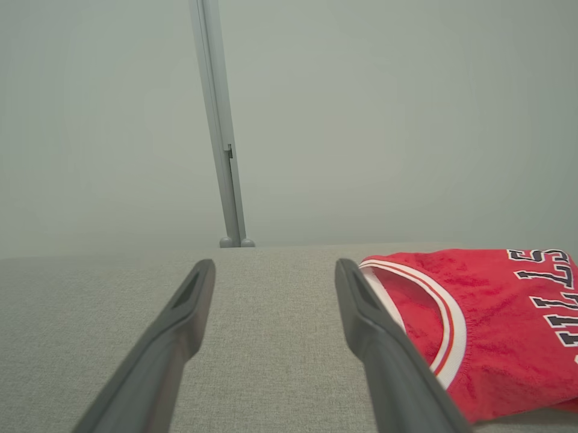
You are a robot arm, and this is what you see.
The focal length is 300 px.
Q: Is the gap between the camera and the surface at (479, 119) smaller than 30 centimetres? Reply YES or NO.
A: NO
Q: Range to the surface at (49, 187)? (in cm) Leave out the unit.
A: 82
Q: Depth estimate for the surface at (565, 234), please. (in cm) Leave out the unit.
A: 81
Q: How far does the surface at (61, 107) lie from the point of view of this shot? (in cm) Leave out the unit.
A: 74
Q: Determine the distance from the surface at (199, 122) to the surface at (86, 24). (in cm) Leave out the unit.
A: 33
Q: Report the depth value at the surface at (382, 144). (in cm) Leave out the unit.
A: 74
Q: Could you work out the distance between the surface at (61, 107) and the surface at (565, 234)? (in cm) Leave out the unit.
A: 137
